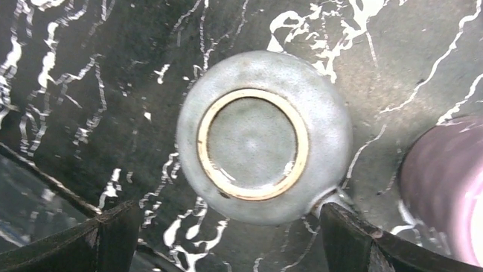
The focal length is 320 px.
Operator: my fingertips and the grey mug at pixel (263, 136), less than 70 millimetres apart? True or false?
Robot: true
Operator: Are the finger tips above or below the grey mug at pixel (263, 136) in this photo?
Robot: below
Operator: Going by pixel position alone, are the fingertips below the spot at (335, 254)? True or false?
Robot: false
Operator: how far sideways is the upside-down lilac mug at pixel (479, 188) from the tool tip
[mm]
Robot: right by 108 millimetres
